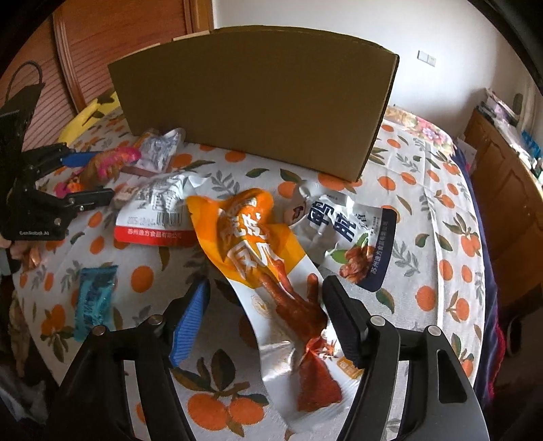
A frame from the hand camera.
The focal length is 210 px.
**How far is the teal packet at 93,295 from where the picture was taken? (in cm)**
Approximately 10.3cm.

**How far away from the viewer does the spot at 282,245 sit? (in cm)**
Approximately 12.7cm.

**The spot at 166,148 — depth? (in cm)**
Approximately 19.4cm.

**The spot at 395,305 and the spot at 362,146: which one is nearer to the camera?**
The spot at 395,305.

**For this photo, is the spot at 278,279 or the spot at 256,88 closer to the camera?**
The spot at 278,279.

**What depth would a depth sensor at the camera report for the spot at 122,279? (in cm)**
Approximately 12.7cm.

